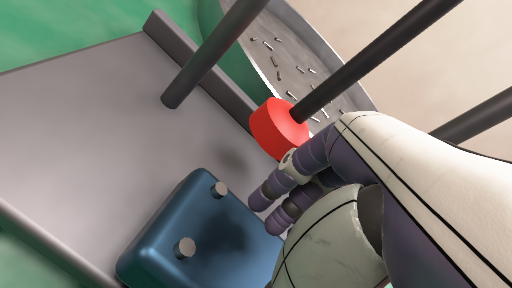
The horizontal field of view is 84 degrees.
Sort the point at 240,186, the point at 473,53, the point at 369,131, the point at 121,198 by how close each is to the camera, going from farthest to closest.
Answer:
the point at 473,53 > the point at 240,186 > the point at 121,198 > the point at 369,131

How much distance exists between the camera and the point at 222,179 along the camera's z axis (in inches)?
9.95

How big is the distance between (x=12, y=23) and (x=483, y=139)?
110.14 inches

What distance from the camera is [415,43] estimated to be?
200.8cm

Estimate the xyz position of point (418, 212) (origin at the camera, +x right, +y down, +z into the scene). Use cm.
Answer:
(3.5, 1.5, 6.2)

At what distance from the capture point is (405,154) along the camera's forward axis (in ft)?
0.256

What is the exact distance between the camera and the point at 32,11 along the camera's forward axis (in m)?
0.234

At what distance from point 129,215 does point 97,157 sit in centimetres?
4.3

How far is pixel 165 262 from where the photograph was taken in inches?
5.51

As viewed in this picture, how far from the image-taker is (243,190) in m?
0.264

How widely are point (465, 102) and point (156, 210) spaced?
8.357ft

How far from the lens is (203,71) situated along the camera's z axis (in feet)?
0.757

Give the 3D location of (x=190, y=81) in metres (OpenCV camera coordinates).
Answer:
(-0.054, -0.052, 0.236)

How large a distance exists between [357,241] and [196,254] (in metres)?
0.104

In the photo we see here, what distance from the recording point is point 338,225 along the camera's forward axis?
3.08 inches

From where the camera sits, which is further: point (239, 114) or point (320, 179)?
point (239, 114)

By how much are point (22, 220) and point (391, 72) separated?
7.773 feet

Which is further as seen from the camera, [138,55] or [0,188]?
[138,55]

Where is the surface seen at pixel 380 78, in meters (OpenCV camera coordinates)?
(0.951, -0.500, 2.182)

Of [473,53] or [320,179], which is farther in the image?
[473,53]

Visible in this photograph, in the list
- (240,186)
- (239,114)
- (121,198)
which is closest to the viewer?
(121,198)

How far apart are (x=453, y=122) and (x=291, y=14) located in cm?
64.8

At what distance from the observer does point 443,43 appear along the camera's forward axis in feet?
6.450
